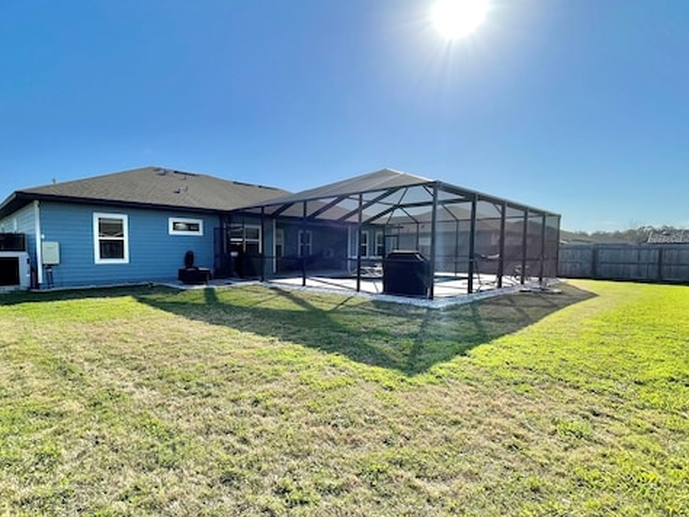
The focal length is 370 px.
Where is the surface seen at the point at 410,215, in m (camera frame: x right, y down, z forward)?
(2.49, -1.64, 15.02)

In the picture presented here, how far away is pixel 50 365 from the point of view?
138 inches

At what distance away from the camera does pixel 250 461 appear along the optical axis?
2.04 meters

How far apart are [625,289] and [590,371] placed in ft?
34.2

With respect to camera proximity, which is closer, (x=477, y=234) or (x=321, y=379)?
(x=321, y=379)

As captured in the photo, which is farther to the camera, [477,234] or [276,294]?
[477,234]

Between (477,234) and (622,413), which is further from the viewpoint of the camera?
(477,234)

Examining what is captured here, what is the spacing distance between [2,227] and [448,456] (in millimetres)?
18481

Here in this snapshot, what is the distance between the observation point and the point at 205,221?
12.5 metres

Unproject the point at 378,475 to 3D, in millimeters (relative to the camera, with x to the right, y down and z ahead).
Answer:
(176, 1202, 2002)

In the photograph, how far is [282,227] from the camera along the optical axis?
48.3 feet

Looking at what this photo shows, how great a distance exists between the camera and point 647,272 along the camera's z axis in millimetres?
15988

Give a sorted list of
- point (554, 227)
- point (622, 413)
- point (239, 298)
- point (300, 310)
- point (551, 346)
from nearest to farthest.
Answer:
point (622, 413) < point (551, 346) < point (300, 310) < point (239, 298) < point (554, 227)

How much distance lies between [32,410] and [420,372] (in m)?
3.35

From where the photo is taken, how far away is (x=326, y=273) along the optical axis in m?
15.9

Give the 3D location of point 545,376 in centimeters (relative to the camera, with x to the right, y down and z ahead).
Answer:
(191, 116, 375)

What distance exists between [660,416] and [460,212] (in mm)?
13079

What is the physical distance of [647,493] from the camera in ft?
6.56

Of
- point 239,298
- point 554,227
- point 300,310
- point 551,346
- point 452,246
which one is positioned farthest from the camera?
point 452,246

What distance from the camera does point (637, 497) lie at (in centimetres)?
196

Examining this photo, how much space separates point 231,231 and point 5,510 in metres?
12.0

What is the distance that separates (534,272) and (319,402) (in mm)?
13944

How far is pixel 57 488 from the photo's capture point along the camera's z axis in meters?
1.70
